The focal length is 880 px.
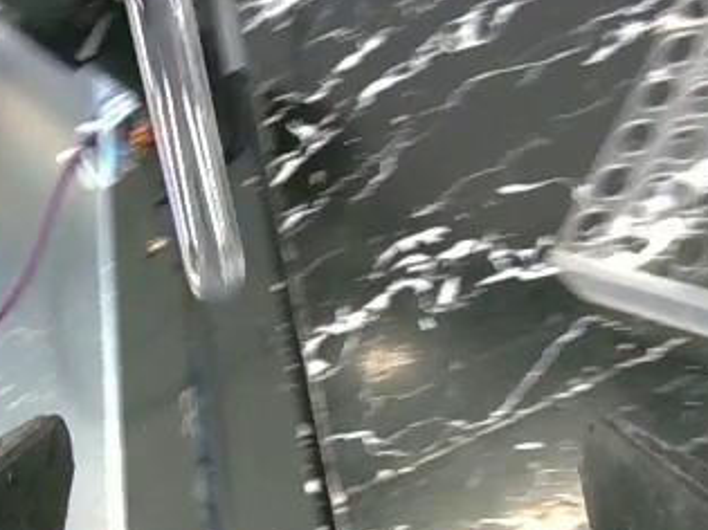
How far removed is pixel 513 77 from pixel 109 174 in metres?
0.300

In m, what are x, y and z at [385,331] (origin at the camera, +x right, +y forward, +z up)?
(0.014, 0.399, -0.030)

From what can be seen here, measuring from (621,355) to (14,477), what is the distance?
254 mm

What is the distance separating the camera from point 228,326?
460 millimetres

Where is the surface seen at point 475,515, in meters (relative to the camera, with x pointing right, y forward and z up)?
(0.046, 0.333, -0.096)

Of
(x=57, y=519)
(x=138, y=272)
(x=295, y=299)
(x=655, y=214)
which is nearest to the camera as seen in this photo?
(x=57, y=519)

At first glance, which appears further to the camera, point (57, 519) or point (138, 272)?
point (138, 272)

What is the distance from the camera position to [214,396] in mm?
443

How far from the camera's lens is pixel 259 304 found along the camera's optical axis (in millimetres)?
453

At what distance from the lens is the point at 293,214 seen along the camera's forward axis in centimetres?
47.1

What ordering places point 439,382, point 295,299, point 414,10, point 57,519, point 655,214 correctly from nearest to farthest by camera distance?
point 57,519
point 655,214
point 439,382
point 295,299
point 414,10

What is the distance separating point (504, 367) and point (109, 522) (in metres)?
0.231

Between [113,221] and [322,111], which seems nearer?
[322,111]

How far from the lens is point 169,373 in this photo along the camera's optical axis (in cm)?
47.1

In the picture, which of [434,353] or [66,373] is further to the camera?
[66,373]

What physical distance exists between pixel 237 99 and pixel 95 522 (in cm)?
26.3

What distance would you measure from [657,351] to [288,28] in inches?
12.83

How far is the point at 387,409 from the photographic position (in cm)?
37.9

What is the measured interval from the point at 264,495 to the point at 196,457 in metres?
0.052

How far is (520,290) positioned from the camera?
0.366 metres

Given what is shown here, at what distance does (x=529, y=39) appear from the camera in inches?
16.70

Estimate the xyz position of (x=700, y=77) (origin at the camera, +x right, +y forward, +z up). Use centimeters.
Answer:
(13.8, 35.8, 7.4)

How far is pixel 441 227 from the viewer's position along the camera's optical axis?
406 millimetres
